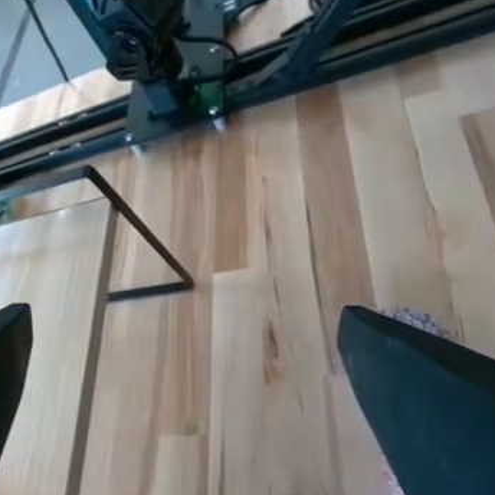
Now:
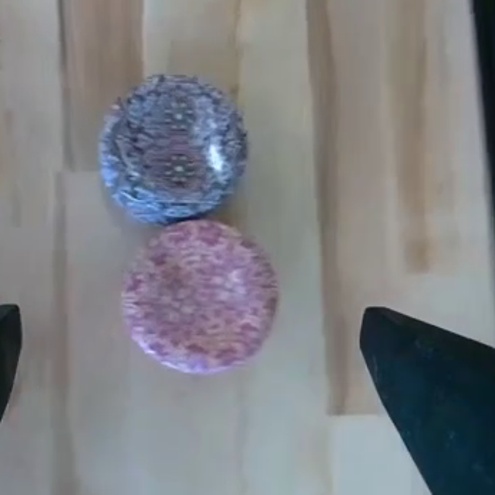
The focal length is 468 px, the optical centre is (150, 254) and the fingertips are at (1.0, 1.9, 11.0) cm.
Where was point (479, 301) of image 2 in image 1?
out of view
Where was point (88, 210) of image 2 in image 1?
[345, 398]
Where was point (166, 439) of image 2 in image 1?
out of view
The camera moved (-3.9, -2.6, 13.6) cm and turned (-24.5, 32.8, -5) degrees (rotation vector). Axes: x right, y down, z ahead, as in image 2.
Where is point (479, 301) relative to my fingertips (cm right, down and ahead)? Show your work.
In image 1: out of view, so can't triangulate
Estimated depth ≈ 23.7 cm
Right of the camera ≈ 16.9 cm
Down from the camera ≈ 2.4 cm
From the fingertips = (right, down, depth) - fingertips = (16.9, 2.4, 23.7) - (1.0, 1.9, 11.0) = (15.9, 0.5, 12.7) cm
Would closing now pinch that exact spot? no
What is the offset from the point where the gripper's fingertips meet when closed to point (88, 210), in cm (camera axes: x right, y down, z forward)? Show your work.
In image 1: (345, 398)
Lens distortion: small, but the shift is too small to rely on once the turn is undone
Estimated depth ≈ 22.7 cm
Right of the camera = (x - centre x) * depth / focal length = (88 - 150) * 22.7 / 468 = -3.0 cm
Down from the camera = (y - centre y) * depth / focal length = (210 - 254) * 22.7 / 468 = -2.1 cm
From the fingertips = (right, down, depth) - fingertips = (-3.0, -2.1, 22.7) - (1.0, 1.9, 11.0) = (-4.0, -4.0, 11.7) cm
Would closing now pinch that exact spot? no
